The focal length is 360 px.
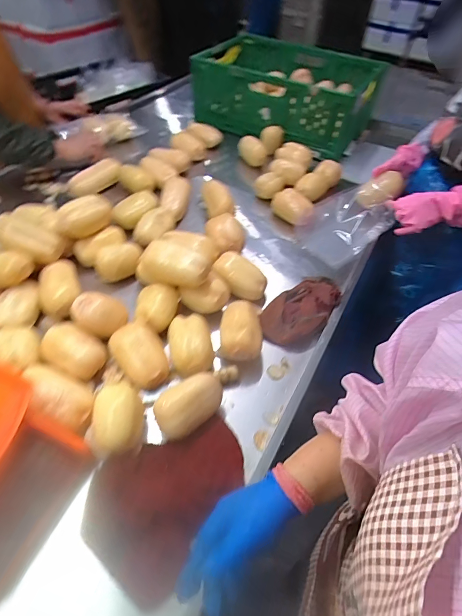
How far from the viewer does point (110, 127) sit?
1.125 m

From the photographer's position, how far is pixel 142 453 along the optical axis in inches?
20.36

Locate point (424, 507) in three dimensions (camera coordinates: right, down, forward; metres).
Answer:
(0.131, 0.135, 0.242)

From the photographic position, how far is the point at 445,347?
0.789 ft

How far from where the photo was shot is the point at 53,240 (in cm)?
73.8

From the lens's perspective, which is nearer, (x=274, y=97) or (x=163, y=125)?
(x=274, y=97)

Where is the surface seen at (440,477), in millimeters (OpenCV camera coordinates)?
(144, 116, 245)

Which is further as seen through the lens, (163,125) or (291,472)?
(163,125)

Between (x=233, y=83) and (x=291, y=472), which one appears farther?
(x=233, y=83)

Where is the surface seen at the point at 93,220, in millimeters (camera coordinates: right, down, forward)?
(-313, -199, 811)

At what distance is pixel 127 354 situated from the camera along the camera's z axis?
626 millimetres

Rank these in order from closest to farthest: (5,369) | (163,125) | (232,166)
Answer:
1. (5,369)
2. (232,166)
3. (163,125)

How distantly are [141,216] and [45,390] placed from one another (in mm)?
492

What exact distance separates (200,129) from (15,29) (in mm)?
1642

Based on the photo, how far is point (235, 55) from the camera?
3.886 ft

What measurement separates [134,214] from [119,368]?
0.436 meters

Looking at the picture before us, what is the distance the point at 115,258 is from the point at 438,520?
0.708 metres

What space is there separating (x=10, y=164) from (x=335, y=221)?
2.841 ft

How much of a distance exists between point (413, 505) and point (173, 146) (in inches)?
43.65

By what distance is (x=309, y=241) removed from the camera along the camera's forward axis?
928 mm

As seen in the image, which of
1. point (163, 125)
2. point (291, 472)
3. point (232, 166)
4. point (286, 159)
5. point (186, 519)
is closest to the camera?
point (291, 472)

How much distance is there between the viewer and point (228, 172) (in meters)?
1.200

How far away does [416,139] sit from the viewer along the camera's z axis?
1.018m
